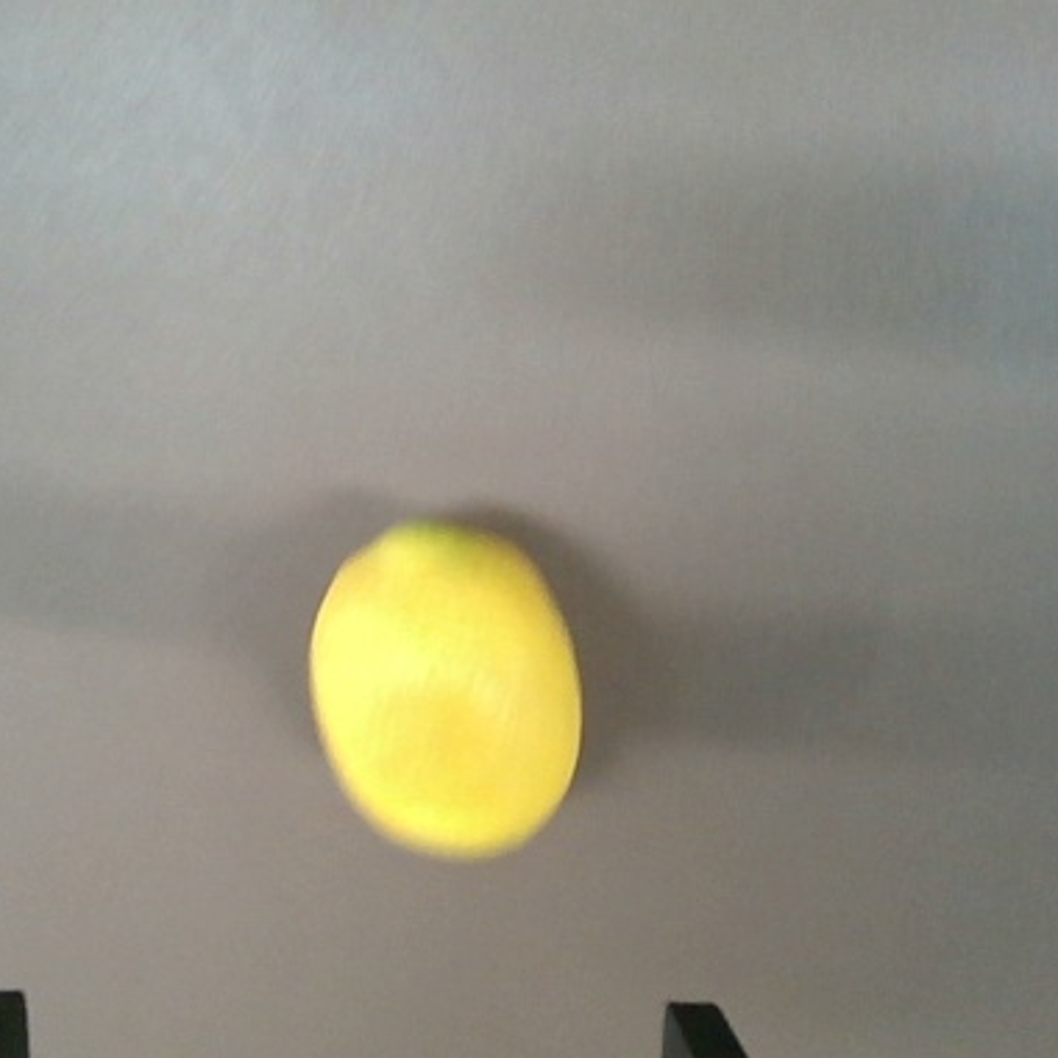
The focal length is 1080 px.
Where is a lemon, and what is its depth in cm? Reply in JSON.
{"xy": [444, 686], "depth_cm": 24.4}
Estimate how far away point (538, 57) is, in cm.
23.7
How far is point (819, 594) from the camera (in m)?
0.28
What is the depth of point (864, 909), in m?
0.31
